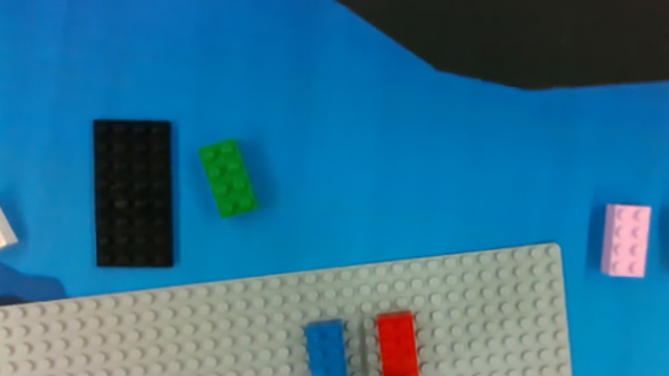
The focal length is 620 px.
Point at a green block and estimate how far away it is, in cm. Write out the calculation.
Pixel: (220, 154)
Endpoints: (216, 144), (239, 212)
Span in pixels = √((239 - 216)² + (212 - 144)²) = 72 px
Physical span ≈ 3.1 cm
Depth = focal length · physical span / span in pixels = 620 · 3.1 / 72 = 26.7 cm
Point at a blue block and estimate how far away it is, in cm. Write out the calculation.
Pixel: (325, 332)
Endpoints: (308, 361), (344, 357)
Span in pixels = √((344 - 308)² + (361 - 357)²) = 36 px
Physical span ≈ 1.6 cm
Depth = focal length · physical span / span in pixels = 620 · 1.6 / 36 = 27.6 cm
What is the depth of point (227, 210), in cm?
27.0
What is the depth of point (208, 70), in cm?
27.4
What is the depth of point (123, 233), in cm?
27.5
